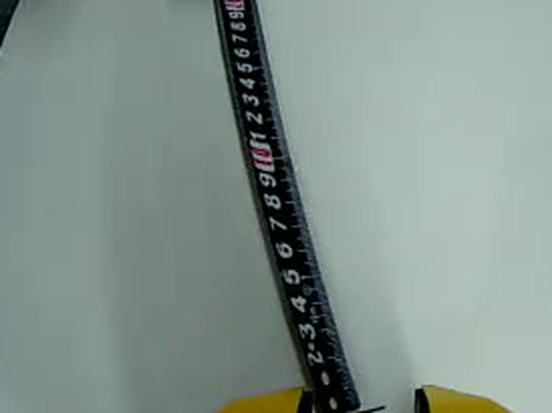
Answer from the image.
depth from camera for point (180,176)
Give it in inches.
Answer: Close to 7.4 in.
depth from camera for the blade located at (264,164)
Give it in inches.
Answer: Close to 6.9 in.
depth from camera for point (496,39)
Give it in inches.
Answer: Close to 6.8 in.
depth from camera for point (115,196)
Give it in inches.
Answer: Close to 7.7 in.
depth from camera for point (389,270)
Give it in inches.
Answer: Close to 6.0 in.
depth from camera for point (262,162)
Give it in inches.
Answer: Close to 6.9 in.
